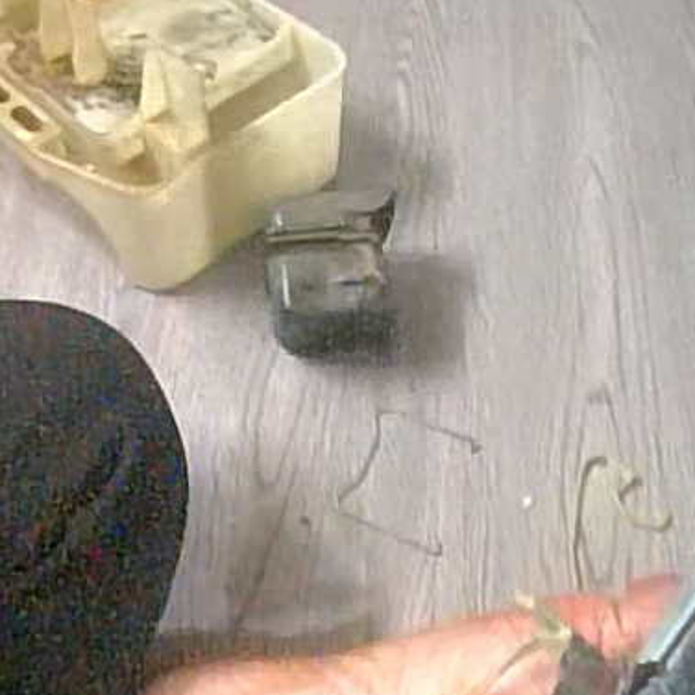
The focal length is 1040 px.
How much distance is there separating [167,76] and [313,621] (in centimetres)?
27.5

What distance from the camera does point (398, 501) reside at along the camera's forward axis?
0.505 meters

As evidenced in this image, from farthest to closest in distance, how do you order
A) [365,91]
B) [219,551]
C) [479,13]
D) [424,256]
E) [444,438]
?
[479,13] → [365,91] → [424,256] → [444,438] → [219,551]

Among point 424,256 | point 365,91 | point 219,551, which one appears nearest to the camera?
point 219,551

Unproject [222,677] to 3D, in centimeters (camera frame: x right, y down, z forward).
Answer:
(-4.6, 12.2, 39.2)

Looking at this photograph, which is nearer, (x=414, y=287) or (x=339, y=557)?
(x=339, y=557)

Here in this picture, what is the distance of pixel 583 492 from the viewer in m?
0.519

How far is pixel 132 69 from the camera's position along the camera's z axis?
0.576 metres

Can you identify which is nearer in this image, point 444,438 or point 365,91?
point 444,438

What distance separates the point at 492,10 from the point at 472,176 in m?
0.186

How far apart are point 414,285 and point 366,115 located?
0.133 meters

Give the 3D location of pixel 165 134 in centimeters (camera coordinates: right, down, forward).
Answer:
(-9.5, -11.1, 53.2)

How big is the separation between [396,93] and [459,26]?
99 millimetres

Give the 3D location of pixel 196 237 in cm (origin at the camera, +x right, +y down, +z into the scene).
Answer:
(-8.4, -6.1, 57.1)

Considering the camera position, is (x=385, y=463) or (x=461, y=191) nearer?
(x=385, y=463)

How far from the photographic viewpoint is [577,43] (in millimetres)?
707

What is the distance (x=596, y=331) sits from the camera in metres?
0.570

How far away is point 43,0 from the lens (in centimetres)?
60.8

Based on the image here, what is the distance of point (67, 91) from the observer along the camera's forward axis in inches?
22.23

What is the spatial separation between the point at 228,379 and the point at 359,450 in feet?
0.252

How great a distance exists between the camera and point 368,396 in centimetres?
53.8

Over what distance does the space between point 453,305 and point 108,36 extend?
255mm

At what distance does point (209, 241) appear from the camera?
574 millimetres
